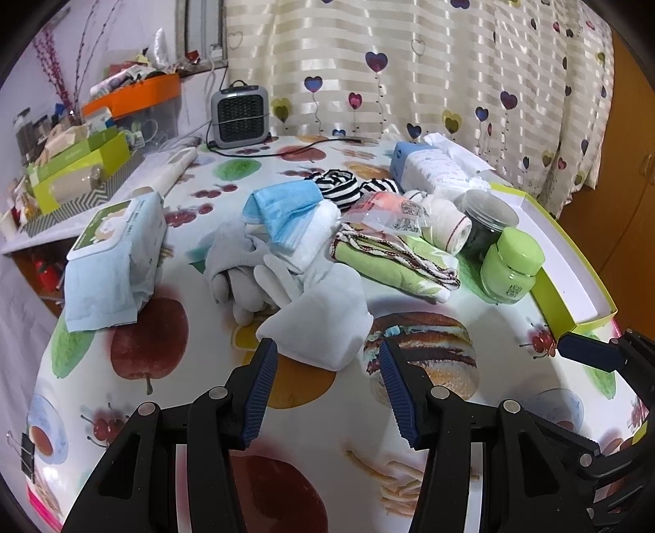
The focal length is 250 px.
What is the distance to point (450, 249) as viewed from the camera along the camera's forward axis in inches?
8.68

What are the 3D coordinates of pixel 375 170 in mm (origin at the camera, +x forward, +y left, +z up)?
(398, -80, 161)

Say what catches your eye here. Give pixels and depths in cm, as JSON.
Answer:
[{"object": "green folded cloth", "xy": [393, 262], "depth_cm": 20.0}, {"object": "white glove", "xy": [324, 316], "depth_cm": 14.5}, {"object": "dark jar", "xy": [487, 221], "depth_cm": 21.2}, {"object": "rolled bandage", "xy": [446, 223], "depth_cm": 21.5}, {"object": "green jar", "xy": [512, 266], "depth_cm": 18.0}]

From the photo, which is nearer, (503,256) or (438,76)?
(503,256)

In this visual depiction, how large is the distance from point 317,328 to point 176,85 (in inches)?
30.74

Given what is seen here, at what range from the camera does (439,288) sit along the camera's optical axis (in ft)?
0.611

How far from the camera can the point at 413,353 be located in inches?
6.76

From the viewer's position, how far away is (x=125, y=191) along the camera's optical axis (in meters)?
0.359

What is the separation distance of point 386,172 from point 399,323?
0.954 feet

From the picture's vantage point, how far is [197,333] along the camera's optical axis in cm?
17.2

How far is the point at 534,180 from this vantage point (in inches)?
28.25

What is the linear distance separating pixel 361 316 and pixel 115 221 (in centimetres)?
22.9

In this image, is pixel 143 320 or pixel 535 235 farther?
pixel 535 235

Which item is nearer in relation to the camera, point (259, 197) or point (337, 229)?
point (259, 197)

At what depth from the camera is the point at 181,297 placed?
0.194 metres

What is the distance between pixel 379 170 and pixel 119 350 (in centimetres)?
42.9

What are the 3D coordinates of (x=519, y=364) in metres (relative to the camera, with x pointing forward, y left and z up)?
(0.160, -0.167, -0.082)

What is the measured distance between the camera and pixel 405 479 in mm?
106
